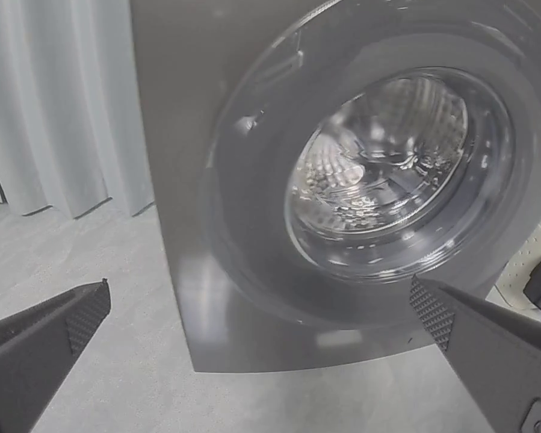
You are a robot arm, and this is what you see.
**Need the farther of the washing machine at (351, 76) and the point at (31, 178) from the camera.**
The point at (31, 178).

